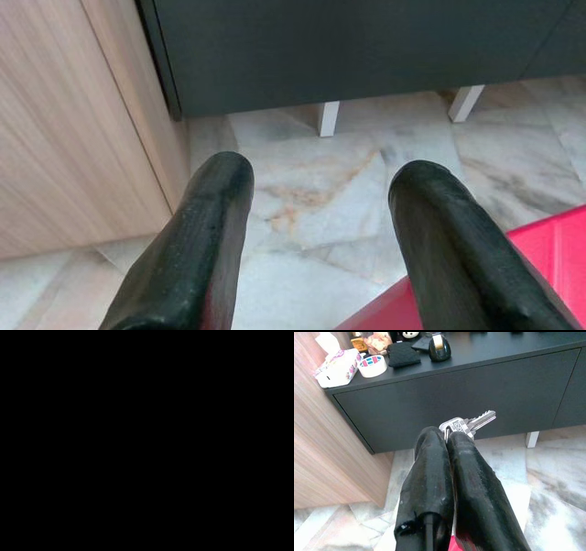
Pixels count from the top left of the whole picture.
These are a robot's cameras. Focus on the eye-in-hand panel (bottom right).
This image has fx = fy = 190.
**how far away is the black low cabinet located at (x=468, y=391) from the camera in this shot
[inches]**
25

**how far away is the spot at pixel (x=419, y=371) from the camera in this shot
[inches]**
23

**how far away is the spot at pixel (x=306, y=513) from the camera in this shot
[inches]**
39

